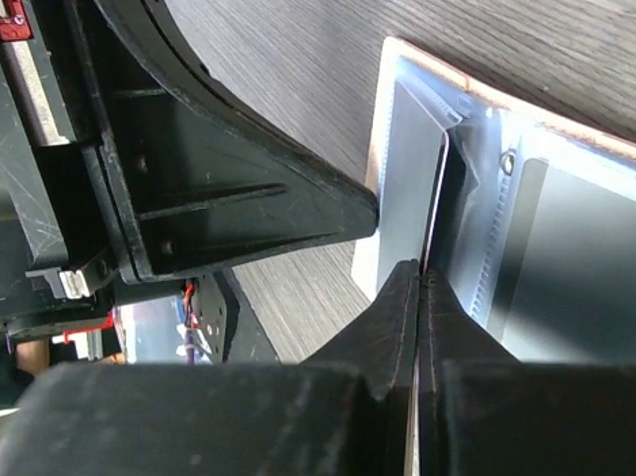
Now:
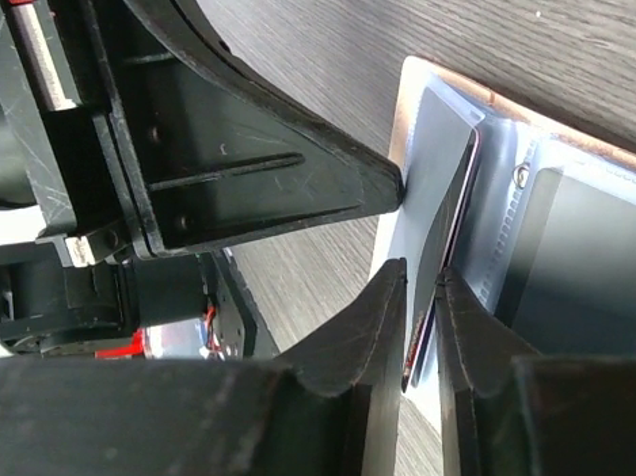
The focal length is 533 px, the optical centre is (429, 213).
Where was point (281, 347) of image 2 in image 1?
[266, 327]
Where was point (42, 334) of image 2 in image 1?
[8, 317]
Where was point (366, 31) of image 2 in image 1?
out of view
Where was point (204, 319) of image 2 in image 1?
[181, 296]
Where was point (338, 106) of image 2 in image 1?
[332, 78]
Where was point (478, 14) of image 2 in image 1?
out of view
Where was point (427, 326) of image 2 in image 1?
hidden
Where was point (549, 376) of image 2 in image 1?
on the gripper
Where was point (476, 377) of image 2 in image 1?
on the gripper
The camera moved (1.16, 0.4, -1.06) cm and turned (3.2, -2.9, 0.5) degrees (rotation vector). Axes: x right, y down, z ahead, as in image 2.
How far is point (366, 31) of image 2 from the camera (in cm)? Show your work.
Match in image 1: out of view, so can't triangulate
Depth by eye ≈ 21.8 cm
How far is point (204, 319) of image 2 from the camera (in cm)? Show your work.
Match in image 1: (181, 296)
Lens distortion: small
With the camera's turn undone = (181, 296) rotated by (-3.2, 2.9, -0.5) degrees = (212, 327)
Disparity in x = 212 - 204 = 8 px, too small to triangulate
Depth by eye ≈ 44.5 cm
